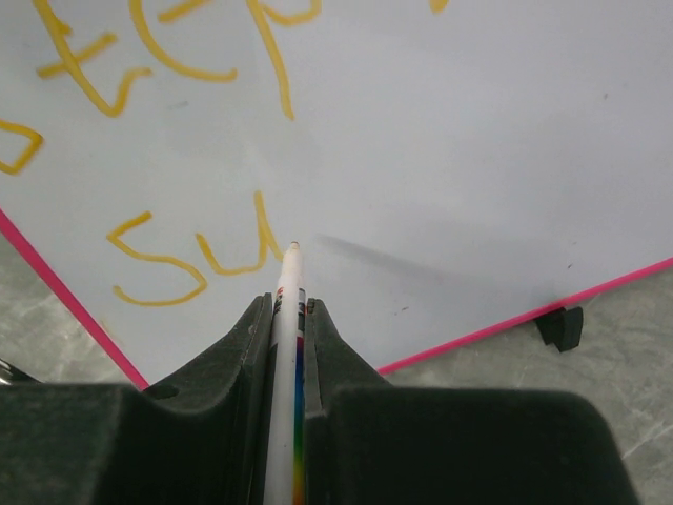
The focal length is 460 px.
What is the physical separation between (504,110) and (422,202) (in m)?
0.053

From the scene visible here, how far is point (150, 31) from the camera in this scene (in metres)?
0.153

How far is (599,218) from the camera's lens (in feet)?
0.842

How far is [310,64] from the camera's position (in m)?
0.173

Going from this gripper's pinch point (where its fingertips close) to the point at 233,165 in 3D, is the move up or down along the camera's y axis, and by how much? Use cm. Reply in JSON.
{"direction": "up", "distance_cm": 5.4}

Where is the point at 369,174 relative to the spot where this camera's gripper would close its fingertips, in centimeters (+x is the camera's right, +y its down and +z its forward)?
(3.0, -5.3, 5.7)

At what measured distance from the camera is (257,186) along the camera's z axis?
0.195 metres

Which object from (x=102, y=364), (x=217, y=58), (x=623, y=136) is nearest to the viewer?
(x=217, y=58)

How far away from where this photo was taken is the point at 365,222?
8.63 inches

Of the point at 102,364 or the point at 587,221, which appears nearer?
the point at 587,221

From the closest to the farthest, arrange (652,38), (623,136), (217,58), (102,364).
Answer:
(217,58) → (652,38) → (623,136) → (102,364)

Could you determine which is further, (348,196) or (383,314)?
(383,314)

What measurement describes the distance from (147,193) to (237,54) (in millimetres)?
67

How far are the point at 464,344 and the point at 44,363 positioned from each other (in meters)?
0.286

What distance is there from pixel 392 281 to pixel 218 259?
0.303 ft

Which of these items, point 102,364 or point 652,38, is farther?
point 102,364

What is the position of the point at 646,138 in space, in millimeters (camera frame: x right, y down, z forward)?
(153, -56, 233)

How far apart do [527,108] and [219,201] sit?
0.142m

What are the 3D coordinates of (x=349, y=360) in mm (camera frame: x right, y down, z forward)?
(2, 21, 90)

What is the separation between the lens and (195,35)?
0.515 feet

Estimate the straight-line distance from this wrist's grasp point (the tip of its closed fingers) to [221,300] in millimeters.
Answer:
87

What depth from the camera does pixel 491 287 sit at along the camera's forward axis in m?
0.266

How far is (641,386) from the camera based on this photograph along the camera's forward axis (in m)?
0.308

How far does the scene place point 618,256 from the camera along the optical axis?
0.278 m

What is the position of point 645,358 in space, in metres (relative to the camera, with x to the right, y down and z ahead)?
(0.202, 0.069, 0.310)

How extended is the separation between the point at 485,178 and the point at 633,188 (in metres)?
0.091

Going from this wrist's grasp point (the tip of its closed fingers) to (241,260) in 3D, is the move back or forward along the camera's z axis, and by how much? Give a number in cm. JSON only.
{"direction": "forward", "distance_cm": 6.5}
